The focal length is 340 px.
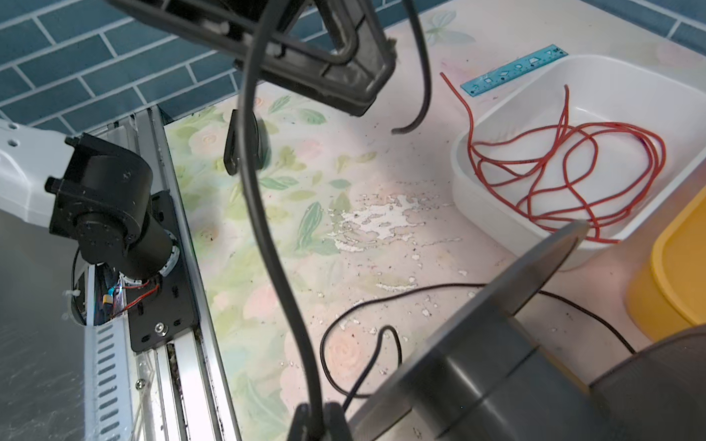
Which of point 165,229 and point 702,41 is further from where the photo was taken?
point 702,41

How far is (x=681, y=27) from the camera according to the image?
1.822 ft

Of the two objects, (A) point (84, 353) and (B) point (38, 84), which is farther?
(B) point (38, 84)

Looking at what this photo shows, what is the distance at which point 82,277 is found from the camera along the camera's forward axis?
1.238ft

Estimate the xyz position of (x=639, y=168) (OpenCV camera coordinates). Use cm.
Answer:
(31.0, -5.3, 41.1)

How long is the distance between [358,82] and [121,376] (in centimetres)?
36.6

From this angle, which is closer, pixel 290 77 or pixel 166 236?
pixel 290 77

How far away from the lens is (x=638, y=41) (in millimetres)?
541

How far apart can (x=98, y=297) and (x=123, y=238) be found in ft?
0.46

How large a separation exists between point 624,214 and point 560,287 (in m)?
0.11

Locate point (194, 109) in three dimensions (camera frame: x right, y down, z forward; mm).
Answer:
(-296, -191, 599)

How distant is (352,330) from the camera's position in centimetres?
32.9

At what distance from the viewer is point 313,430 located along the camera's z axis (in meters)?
0.08

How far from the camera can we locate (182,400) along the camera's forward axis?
0.31m

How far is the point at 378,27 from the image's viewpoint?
0.10 m

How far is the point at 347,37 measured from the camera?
0.331ft
